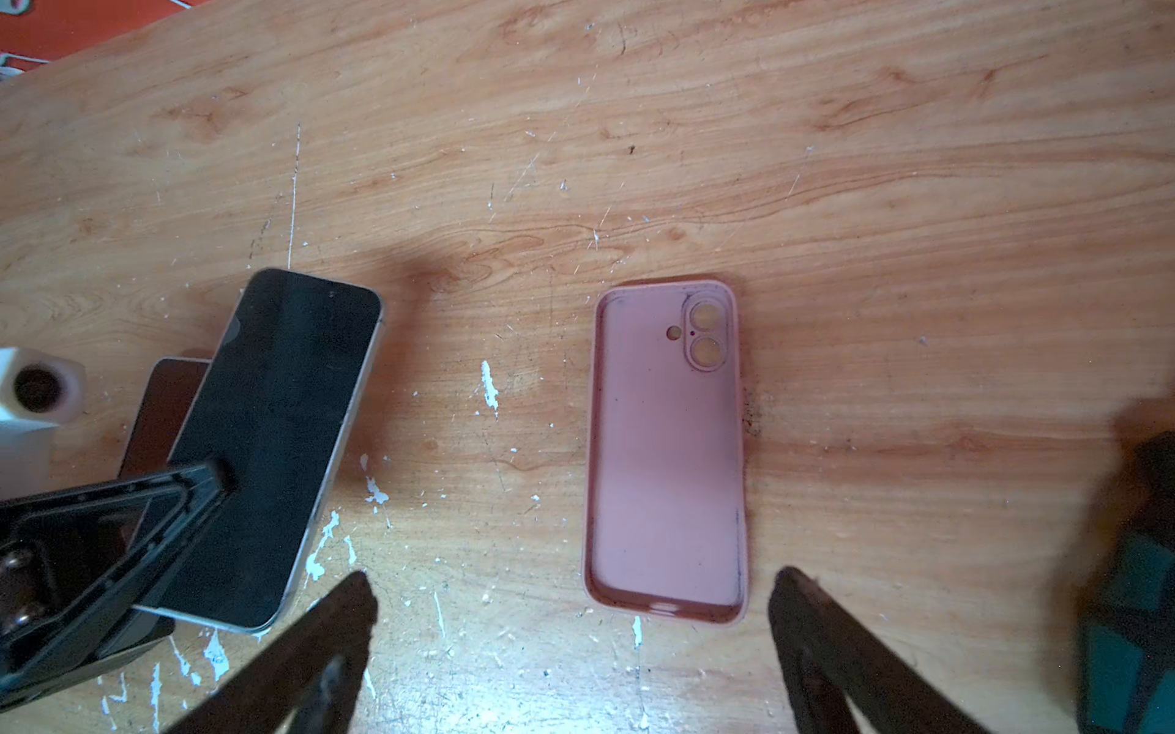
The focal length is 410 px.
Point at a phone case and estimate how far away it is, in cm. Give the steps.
Pixel: (664, 457)
Edges: (589, 451), (743, 451)
Apparent size = 743 − 589 = 154 px
Physical size ≈ 7.6 cm
Depth = focal length × physical size / apparent size = 410 × 7.6 / 154 = 20.2 cm
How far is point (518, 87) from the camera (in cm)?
29.3
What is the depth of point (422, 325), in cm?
26.5
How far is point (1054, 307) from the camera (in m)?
0.179
